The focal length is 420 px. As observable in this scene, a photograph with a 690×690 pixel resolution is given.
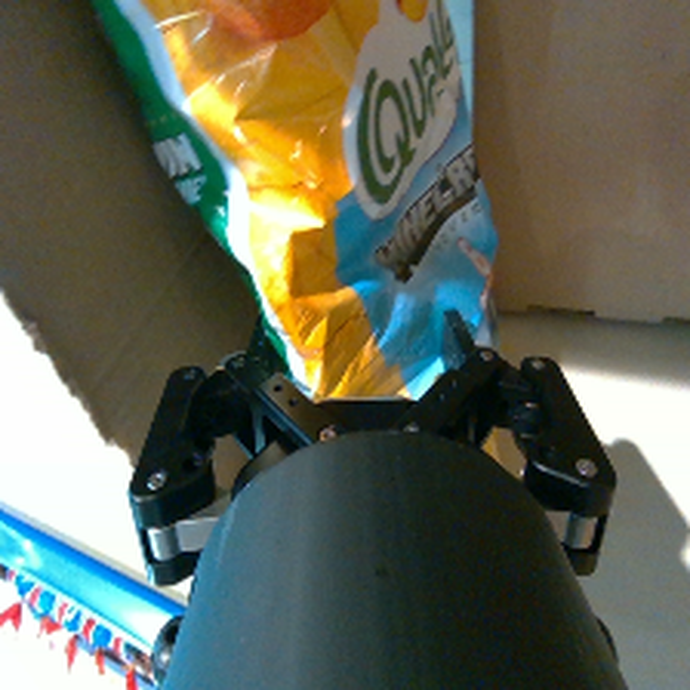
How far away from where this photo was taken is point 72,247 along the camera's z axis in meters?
0.13

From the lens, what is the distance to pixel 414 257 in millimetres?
177

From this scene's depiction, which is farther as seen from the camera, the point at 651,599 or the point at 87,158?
the point at 651,599

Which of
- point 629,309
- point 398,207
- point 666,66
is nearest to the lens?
point 398,207

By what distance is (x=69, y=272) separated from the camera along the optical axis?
0.425 feet

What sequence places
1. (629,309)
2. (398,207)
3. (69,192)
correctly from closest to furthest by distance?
(69,192), (398,207), (629,309)

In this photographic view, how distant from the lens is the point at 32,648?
1.13m

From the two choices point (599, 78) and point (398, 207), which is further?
point (599, 78)

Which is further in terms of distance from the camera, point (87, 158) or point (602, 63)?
point (602, 63)

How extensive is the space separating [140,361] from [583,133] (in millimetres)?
244

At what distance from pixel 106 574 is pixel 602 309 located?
352mm

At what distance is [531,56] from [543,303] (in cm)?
12.4

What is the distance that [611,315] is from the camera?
0.28m

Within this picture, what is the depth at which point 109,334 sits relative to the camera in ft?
0.47

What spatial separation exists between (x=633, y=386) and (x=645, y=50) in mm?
139

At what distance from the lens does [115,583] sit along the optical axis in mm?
266

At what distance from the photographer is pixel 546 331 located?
0.29 m

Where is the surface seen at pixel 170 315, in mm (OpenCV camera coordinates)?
(-68, -8, 168)

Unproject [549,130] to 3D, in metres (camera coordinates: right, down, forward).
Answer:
(0.120, -0.091, 0.239)

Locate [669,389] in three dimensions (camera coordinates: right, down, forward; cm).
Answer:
(19.4, 2.1, 24.6)

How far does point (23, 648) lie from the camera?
3.662 feet

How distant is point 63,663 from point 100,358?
127.0cm
